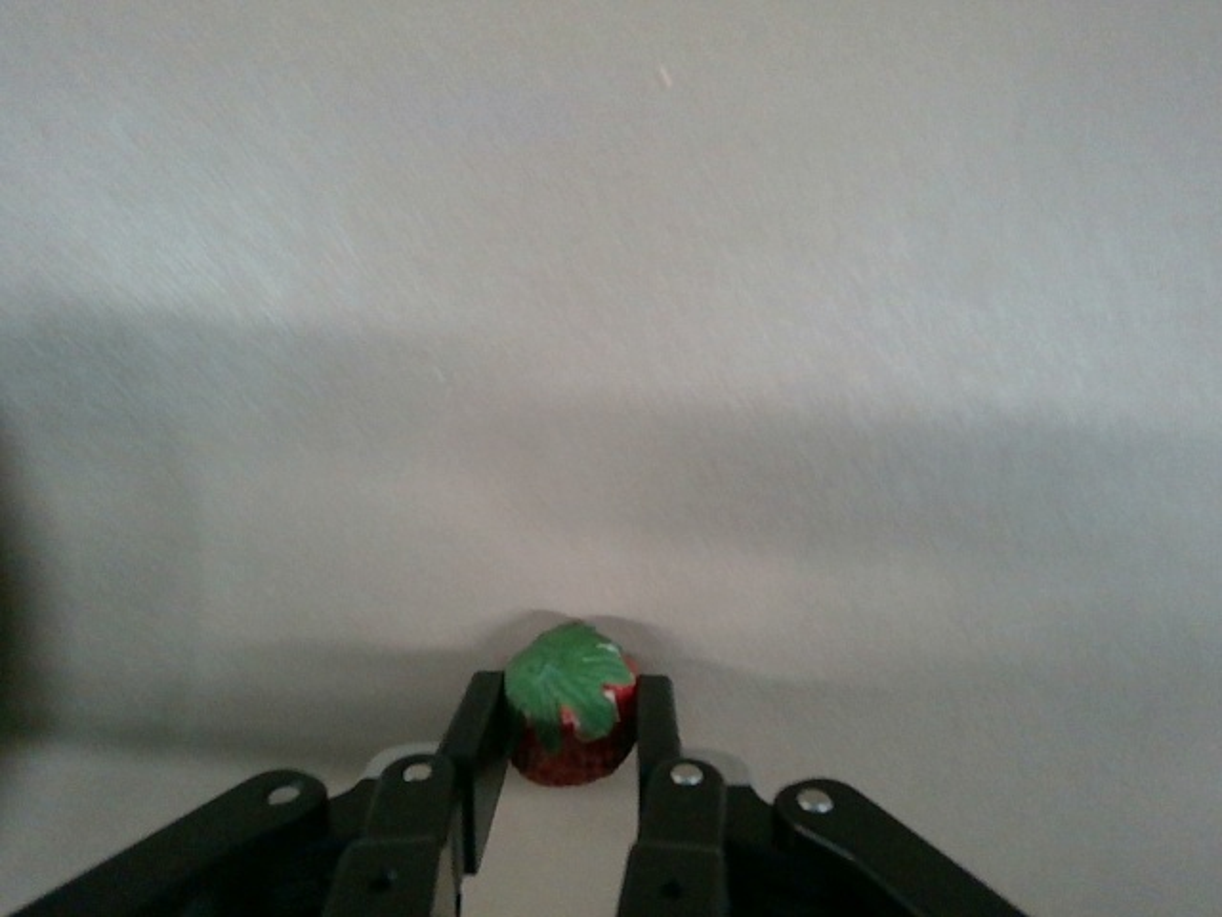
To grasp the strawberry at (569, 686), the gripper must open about 2.5 cm.
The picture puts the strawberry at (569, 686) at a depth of 14.5 cm.
